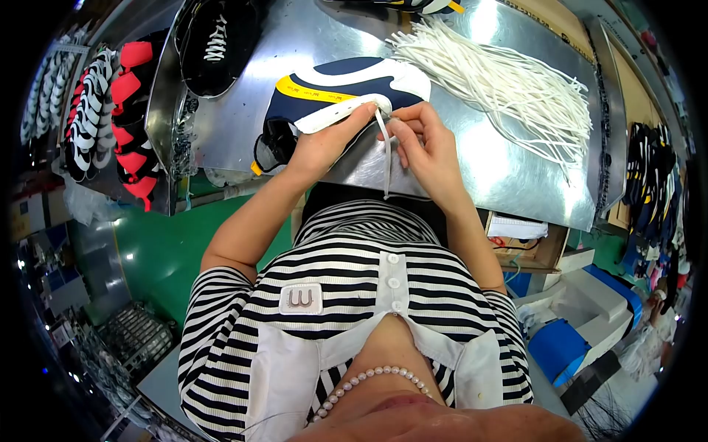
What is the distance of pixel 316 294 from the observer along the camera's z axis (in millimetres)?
195

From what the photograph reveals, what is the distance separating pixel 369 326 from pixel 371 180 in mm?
270

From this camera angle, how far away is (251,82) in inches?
14.13

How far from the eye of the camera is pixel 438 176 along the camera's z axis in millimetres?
231

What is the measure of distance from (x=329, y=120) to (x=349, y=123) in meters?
0.024

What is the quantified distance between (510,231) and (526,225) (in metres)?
0.055

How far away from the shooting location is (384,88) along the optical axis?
239 millimetres

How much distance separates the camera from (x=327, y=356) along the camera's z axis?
152 mm

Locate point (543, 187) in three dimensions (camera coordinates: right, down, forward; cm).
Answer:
(38.4, -5.0, 34.4)

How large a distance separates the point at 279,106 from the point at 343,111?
0.237ft

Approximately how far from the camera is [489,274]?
0.286 meters

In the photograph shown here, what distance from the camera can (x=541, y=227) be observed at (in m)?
0.461

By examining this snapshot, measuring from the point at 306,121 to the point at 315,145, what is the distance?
0.028 metres

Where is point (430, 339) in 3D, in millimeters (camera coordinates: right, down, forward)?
(65, 110, 166)

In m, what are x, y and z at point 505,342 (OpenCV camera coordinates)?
(0.161, 0.140, 0.173)

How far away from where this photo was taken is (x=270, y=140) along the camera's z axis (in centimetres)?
26.6

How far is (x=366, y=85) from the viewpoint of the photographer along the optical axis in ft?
0.761

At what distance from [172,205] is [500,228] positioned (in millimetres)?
820
